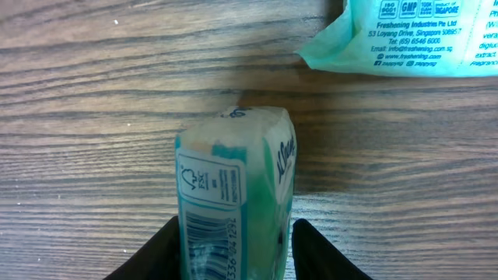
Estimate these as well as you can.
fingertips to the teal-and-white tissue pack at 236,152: 0.05 metres
